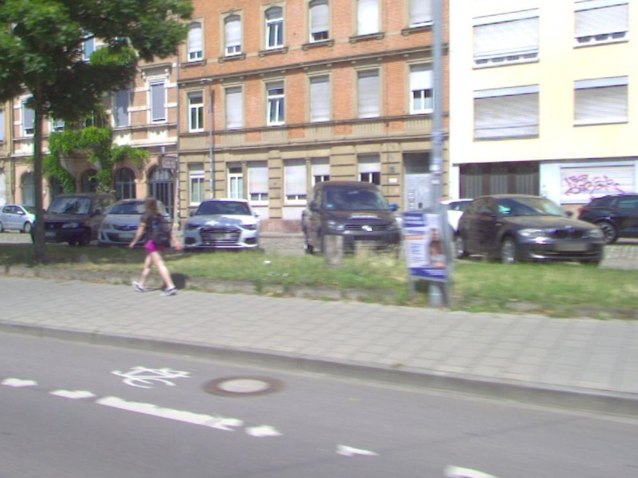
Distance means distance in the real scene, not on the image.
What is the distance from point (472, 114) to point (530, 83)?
2364mm

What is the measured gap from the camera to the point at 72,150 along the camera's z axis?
34.4 metres

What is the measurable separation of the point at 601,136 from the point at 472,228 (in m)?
12.2

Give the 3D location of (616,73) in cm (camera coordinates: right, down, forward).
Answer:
(1048, -565, 2313)

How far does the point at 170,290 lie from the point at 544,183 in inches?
713

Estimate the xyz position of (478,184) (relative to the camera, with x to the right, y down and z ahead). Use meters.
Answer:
(6.29, -2.09, 25.83)

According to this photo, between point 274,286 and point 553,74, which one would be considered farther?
point 553,74

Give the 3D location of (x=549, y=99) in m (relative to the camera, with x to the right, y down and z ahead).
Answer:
(8.52, -5.00, 24.16)

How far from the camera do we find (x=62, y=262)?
1386cm

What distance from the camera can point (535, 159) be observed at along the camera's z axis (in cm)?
2451

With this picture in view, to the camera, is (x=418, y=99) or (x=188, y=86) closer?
(x=418, y=99)

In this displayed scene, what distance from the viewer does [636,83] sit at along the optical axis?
22881 millimetres

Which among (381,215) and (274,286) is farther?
(381,215)

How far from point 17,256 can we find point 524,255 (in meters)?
12.0

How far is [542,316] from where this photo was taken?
317 inches

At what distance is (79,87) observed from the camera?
1402cm

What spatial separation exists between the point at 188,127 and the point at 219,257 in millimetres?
19541

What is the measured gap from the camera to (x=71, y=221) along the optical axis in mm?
18829

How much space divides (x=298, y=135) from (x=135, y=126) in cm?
1005

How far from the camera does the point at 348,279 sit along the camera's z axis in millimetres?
9758

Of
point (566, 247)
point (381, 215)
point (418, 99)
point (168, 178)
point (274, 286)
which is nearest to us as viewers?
point (274, 286)

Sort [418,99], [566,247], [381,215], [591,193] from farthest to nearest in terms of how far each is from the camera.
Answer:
[418,99]
[591,193]
[381,215]
[566,247]

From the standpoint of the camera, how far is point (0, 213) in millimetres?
39503
